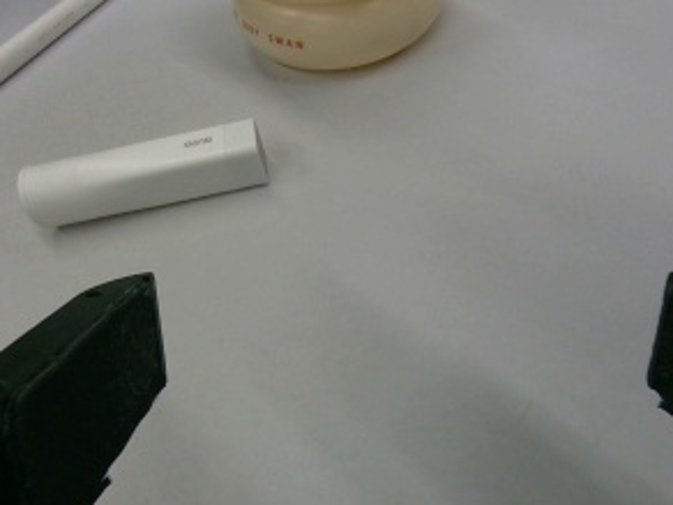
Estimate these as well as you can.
The physical length of the white tube at column 199, row 164 comes to roughly 9.0 centimetres.
The real width of the white tube at column 199, row 164 is roughly 2.3 centimetres.
From the viewpoint of this photo, the white tube at column 199, row 164 is 18.3 centimetres away.
